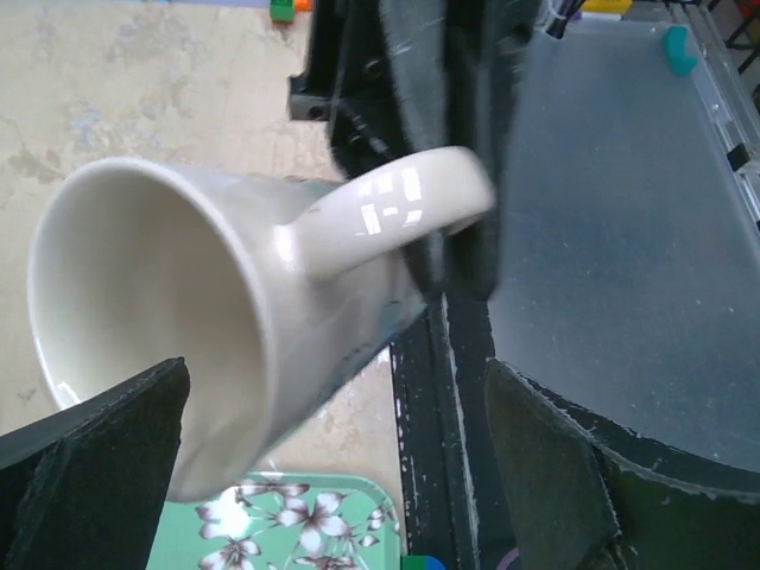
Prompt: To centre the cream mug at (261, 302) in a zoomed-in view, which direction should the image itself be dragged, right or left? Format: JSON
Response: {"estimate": "right"}

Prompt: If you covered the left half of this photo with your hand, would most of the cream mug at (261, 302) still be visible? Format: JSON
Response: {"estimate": "no"}

